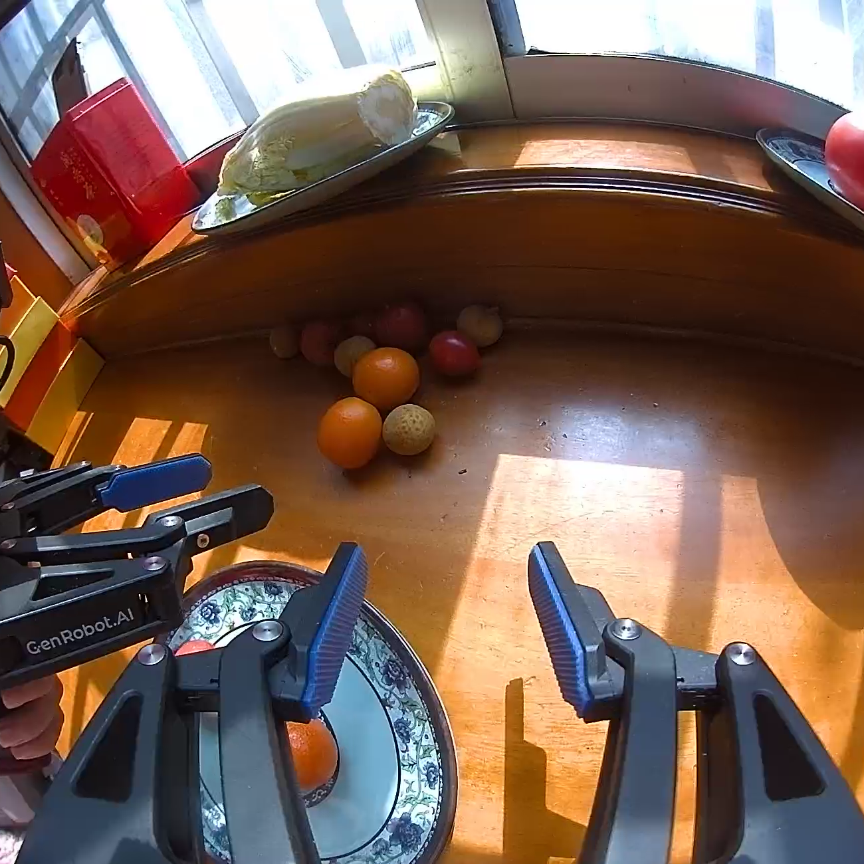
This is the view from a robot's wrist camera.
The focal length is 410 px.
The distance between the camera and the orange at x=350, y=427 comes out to 7.5 inches.
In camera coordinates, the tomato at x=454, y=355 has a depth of 8.3 inches.
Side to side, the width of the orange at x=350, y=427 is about 1.3 inches.
